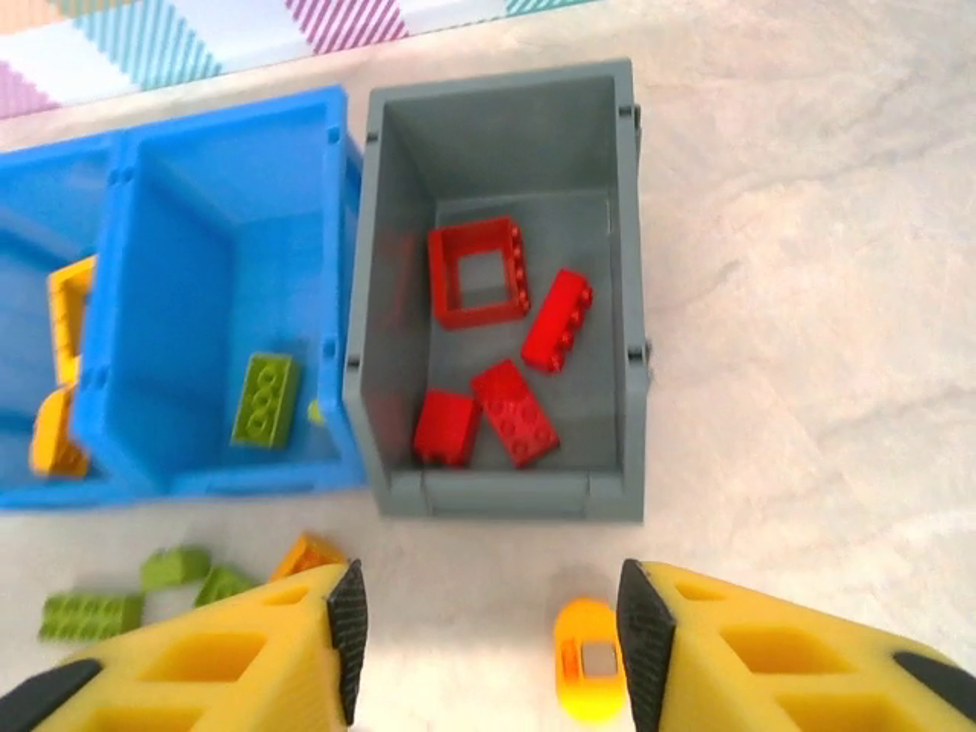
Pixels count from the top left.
1. Is the tool center point of the end effector to the right of the blue bin seen at (231, 153)? Format: JSON
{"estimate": true}
2. left or right: which way does the dark grey bin seen at (496, 128) go to reach the blue bin seen at (231, 153)? Format: JSON
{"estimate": "left"}
3. As seen in this image, should the gripper go down or up to line up with the dark grey bin seen at (496, 128)? Format: JSON
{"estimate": "up"}
